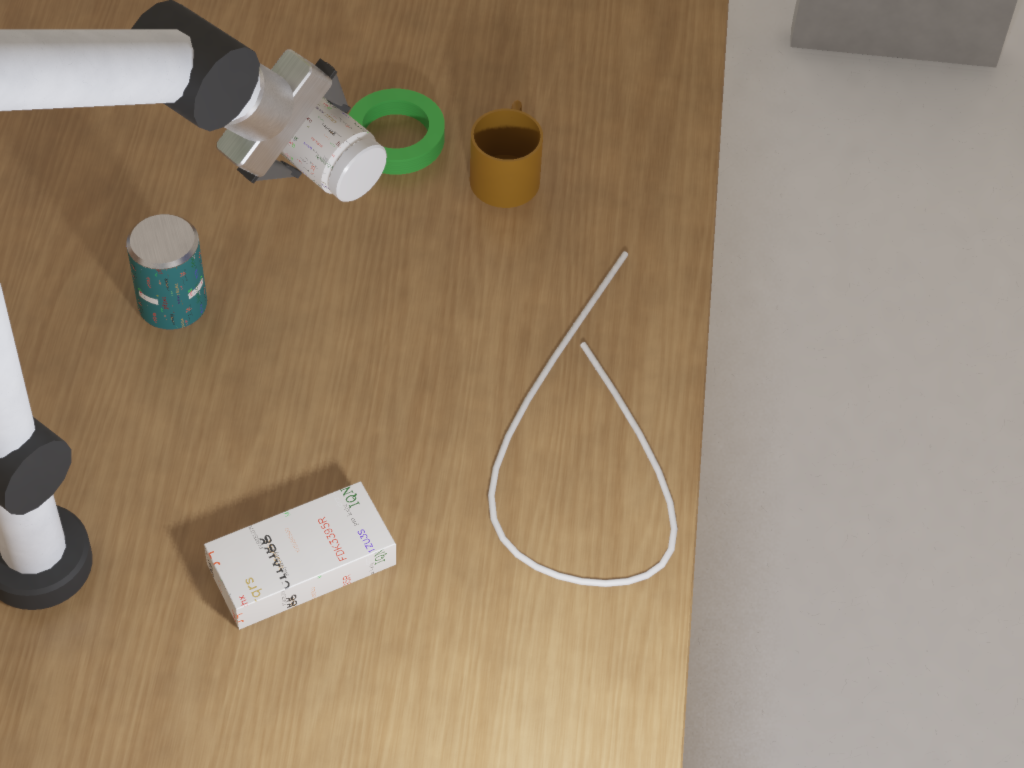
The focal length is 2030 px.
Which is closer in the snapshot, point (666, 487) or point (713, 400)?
point (666, 487)

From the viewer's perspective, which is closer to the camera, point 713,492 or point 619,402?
point 619,402

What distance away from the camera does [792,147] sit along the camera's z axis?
3.47 metres

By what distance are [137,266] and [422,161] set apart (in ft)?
1.24

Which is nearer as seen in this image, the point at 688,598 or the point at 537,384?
the point at 688,598

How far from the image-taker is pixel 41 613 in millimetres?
1954

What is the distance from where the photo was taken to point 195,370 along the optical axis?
6.990 feet

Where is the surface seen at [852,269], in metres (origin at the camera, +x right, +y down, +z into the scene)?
(0.556, -0.187, 3.317)

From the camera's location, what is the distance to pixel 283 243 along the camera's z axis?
2.24 meters

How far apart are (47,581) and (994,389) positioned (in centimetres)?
174.0

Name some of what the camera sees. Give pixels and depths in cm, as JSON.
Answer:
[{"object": "jar", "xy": [336, 152], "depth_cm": 193.5}]

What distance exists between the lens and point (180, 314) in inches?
84.21

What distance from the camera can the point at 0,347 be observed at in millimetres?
1677

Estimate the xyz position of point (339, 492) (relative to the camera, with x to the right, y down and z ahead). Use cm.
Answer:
(-17.0, 10.7, 200.0)

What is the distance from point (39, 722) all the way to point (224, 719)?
0.561 feet

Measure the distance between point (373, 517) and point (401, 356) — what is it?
231mm

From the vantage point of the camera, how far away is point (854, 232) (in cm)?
336.4

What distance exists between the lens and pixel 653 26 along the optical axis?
245.8 centimetres
